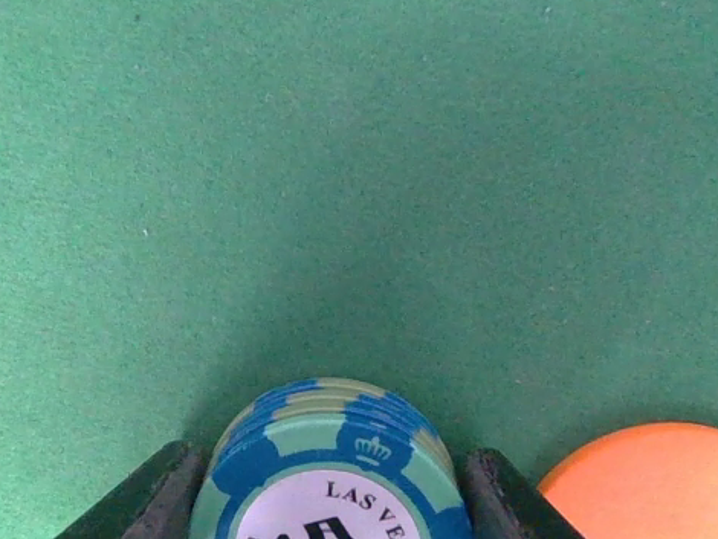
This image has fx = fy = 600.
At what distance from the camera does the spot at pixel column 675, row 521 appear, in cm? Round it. 10cm
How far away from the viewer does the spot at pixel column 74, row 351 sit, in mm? 92mm
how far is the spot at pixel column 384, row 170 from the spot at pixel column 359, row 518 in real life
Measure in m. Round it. 0.05m
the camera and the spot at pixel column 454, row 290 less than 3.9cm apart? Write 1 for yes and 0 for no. 0
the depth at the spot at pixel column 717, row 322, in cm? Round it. 9cm
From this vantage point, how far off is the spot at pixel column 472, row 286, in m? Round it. 0.09m
